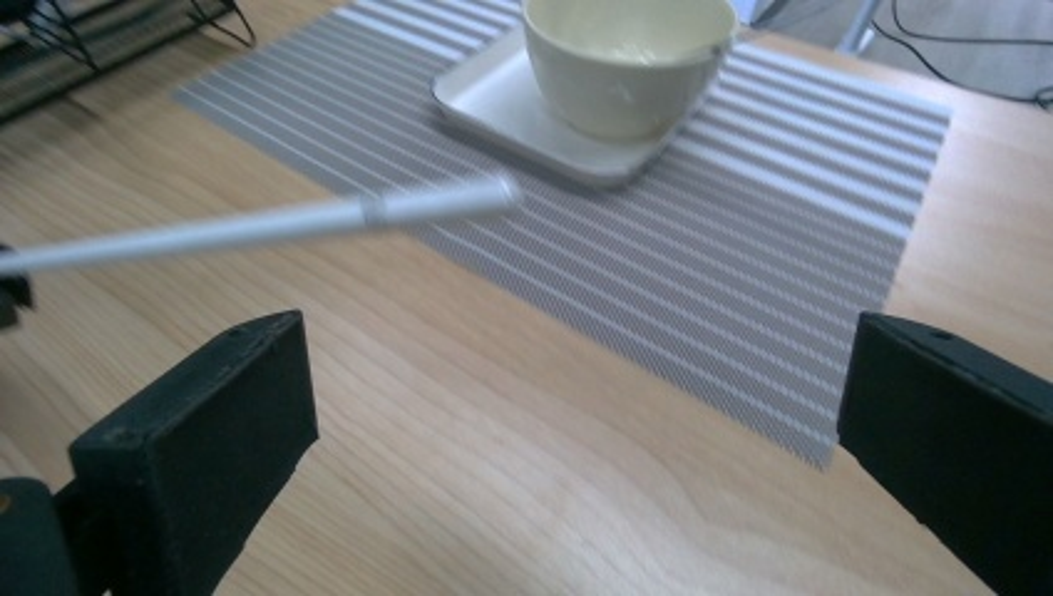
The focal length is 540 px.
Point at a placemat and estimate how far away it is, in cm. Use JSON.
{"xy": [714, 266], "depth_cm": 27.5}
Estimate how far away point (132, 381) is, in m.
0.235
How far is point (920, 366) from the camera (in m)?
0.069
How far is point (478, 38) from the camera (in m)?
0.415
